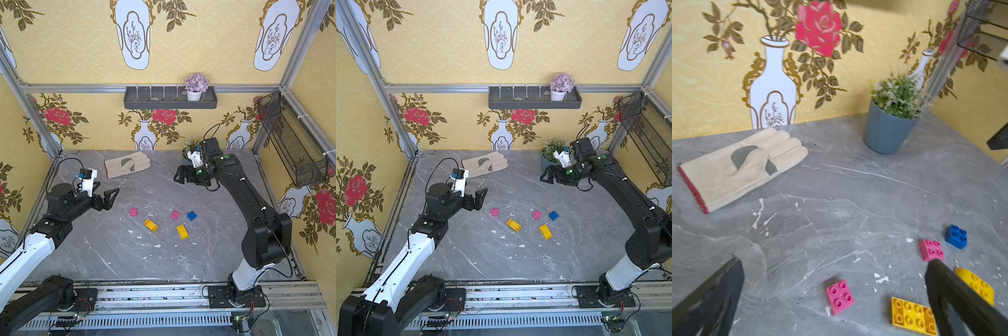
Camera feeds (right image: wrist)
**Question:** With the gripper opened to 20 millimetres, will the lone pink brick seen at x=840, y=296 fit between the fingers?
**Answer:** no

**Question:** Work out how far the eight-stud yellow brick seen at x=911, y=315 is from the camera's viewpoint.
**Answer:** about 271 millimetres

